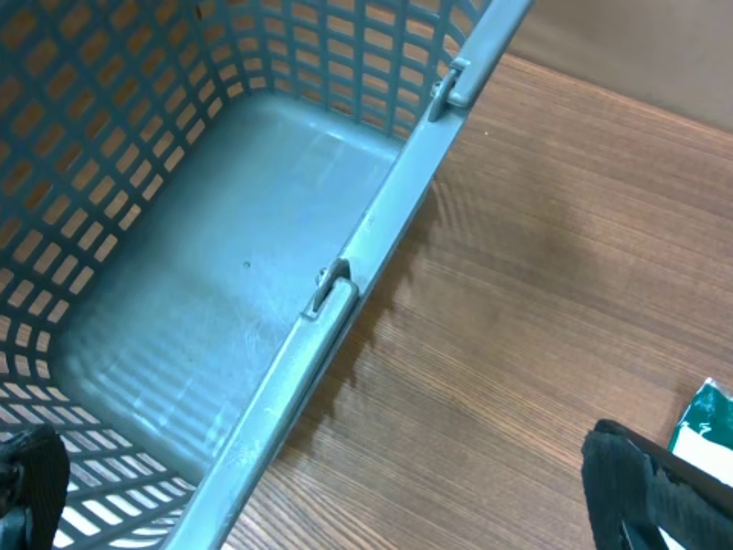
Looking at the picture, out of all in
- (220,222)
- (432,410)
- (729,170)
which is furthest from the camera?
(729,170)

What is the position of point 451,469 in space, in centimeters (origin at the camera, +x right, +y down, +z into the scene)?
(7.0, 16.2, 41.8)

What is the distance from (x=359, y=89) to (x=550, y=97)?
9.08 inches

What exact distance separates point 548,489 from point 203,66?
47.7 centimetres

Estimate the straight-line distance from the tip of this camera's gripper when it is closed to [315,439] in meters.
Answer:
0.35

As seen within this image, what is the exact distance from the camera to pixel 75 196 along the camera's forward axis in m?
0.39

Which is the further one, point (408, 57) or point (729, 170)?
point (729, 170)

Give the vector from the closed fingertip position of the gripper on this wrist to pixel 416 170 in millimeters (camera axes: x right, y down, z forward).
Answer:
(30, -79, 122)

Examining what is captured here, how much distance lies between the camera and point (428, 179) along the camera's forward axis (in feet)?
0.71

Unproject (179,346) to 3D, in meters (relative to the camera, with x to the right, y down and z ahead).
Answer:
(-0.169, 0.064, 0.435)

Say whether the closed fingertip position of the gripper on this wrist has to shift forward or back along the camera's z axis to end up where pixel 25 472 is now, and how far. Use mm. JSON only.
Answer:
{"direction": "back", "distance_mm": 27}

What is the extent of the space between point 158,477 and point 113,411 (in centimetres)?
9.4

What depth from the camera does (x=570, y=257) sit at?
0.48 metres

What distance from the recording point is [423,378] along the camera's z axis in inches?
17.54

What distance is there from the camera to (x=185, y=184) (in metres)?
0.48

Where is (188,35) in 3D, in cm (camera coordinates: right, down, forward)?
(-15.5, -20.8, 41.8)

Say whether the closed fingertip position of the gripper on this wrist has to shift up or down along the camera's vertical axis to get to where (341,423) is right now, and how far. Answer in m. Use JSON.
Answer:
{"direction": "down", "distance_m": 0.096}

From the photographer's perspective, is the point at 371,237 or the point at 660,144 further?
the point at 660,144

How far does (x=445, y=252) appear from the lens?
490 mm

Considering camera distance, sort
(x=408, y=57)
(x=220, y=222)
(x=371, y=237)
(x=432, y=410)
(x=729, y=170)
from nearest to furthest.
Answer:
(x=371, y=237)
(x=408, y=57)
(x=432, y=410)
(x=220, y=222)
(x=729, y=170)

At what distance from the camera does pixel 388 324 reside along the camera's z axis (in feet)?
1.52

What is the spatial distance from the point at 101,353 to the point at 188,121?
234 millimetres

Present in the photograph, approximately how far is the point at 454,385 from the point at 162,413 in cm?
25.6

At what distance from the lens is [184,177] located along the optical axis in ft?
1.59

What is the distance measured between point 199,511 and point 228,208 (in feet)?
1.19

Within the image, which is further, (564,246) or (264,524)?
(564,246)

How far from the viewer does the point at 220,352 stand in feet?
1.43
